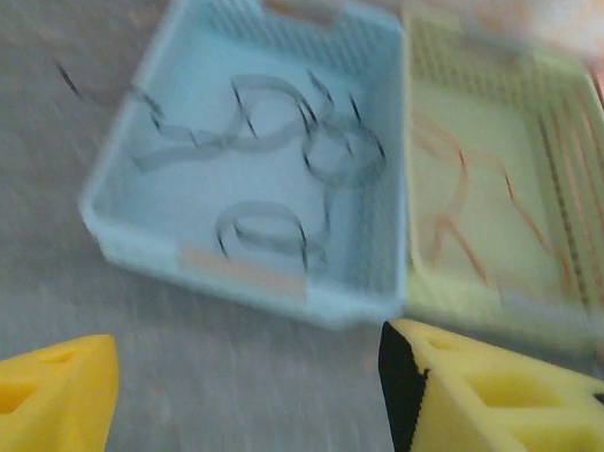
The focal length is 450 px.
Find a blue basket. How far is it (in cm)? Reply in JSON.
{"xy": [287, 224], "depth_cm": 38.4}
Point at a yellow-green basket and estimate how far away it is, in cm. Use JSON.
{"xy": [517, 104], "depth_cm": 51.2}
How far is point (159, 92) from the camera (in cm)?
38.2
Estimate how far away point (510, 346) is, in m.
0.375
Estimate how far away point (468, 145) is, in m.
0.482
